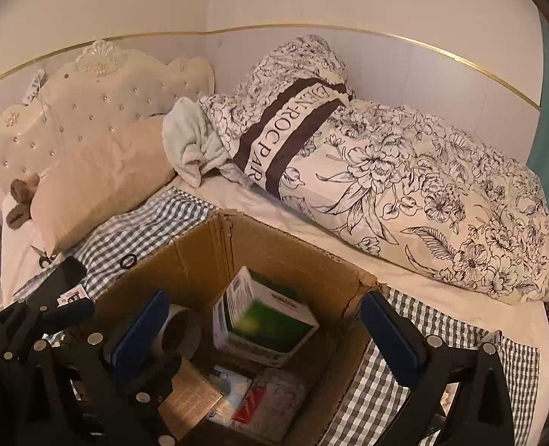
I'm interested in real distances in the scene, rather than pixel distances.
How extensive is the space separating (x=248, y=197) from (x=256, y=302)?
0.433 m

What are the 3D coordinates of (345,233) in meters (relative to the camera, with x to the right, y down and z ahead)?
(0.142, 0.020, 0.451)

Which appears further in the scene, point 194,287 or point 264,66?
point 264,66

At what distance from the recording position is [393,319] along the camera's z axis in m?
0.082

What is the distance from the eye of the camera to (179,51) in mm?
1134

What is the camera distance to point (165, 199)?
1.825 feet

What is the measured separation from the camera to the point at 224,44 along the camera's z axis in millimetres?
1214

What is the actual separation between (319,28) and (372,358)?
1355 millimetres

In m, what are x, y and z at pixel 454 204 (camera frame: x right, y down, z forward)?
(0.383, -0.040, 0.380)

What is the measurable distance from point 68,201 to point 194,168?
360mm

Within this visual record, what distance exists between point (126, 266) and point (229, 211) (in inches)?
10.40

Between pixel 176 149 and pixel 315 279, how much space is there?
20.86 inches

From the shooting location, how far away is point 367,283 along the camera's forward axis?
227mm

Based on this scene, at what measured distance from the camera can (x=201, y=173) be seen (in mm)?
659

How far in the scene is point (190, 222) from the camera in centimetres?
50.2

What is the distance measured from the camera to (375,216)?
1.362 feet

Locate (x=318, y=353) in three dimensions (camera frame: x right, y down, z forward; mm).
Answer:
(65, 188, 292)

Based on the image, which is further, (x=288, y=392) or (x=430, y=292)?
(x=430, y=292)

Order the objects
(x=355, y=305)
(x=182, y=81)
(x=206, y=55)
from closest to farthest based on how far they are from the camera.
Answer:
(x=355, y=305)
(x=182, y=81)
(x=206, y=55)

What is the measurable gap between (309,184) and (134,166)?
1.496 feet

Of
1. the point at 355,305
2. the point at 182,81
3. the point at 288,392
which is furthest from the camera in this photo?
the point at 182,81

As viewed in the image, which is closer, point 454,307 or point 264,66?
point 454,307

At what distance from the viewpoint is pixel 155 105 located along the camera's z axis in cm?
111.1
